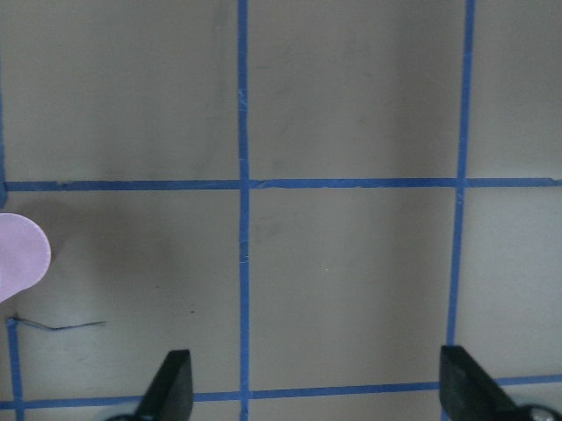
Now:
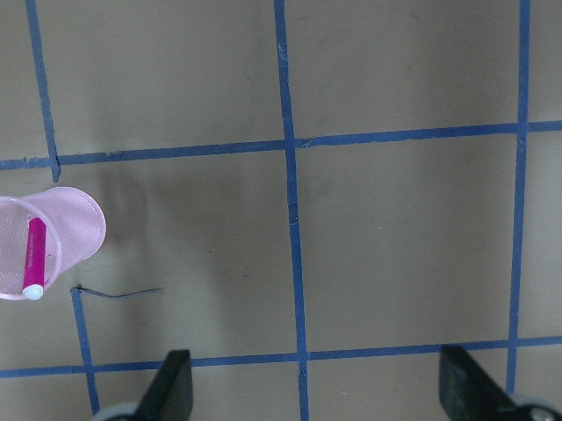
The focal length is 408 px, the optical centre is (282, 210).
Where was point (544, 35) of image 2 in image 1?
[482, 101]
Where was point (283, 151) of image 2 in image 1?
[237, 190]
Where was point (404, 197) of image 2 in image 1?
[351, 242]
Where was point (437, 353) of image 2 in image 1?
[377, 395]
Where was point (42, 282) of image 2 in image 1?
out of view
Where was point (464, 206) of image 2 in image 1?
[406, 253]
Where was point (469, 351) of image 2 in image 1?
[407, 393]
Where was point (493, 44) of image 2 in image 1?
[437, 106]
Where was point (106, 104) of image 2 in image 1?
[61, 133]
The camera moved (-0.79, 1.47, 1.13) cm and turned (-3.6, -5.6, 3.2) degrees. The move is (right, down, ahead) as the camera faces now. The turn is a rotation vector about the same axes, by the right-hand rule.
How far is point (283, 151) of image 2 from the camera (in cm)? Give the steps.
Match in image 1: (237, 190)
Lens distortion: small
Without the rotation = (237, 190) rotated by (3.6, 5.6, -3.2) degrees = (275, 166)
Shift in y = 166 − 151 = 15 px
Pixels from centre = 166 − 210 = -44 px
Depth = (focal length × move down − pixels from centre × move ahead) / shift = (408 × 1.47 − (-44) × 1.13) / 15 = (599.76 − (-49.72)) / 15 = 649.48 / 15 = 43.3 cm
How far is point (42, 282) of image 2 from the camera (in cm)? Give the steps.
Match in image 1: out of view, so can't triangulate
Estimated depth ≈ 34.0 cm
